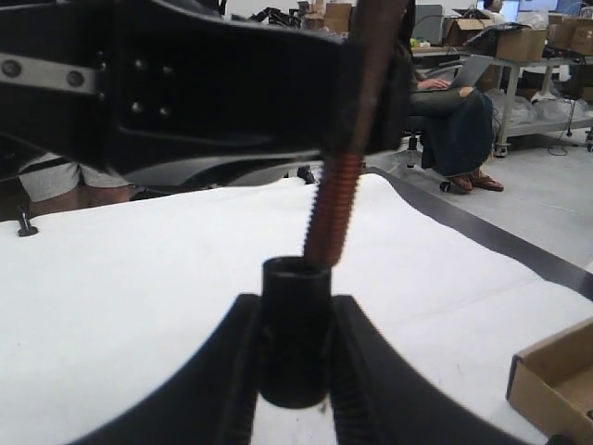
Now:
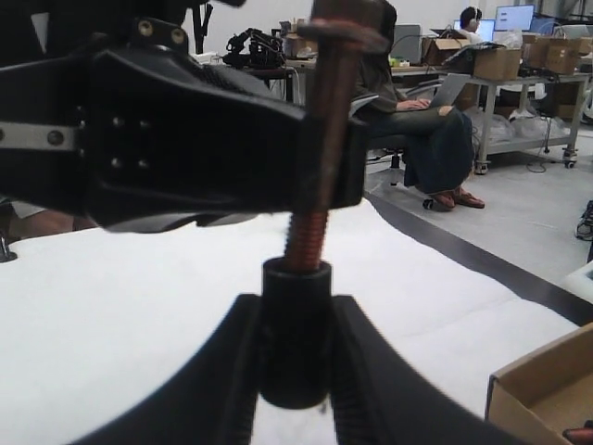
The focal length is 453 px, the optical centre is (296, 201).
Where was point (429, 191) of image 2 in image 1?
[447, 173]
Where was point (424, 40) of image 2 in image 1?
[446, 20]
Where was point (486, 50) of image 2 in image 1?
[510, 31]
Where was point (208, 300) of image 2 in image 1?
[226, 276]
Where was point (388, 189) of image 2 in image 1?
[405, 171]
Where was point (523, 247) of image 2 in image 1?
[542, 232]
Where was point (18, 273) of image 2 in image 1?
[40, 246]
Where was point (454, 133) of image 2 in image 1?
[474, 115]
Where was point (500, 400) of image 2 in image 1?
[524, 380]
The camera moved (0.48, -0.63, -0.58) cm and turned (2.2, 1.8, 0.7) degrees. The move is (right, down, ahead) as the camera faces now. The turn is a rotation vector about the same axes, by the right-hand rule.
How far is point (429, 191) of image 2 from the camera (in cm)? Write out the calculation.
Match in image 1: (447, 173)
Lens distortion: small
With the camera's turn undone = (447, 173) rotated by (-2.2, -1.8, -0.7) degrees = (431, 189)
Shift in x = 431 - 429 = 2 px, too small to triangulate
Depth by eye: about 274.4 cm
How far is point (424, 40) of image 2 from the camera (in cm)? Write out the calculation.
Match in image 1: (446, 20)
Lens distortion: small
With the camera's turn undone = (446, 20) rotated by (-2.2, -1.8, -0.7) degrees = (426, 40)
Shift in x = 426 - 424 = 2 px, too small to triangulate
Depth by eye: about 356.6 cm
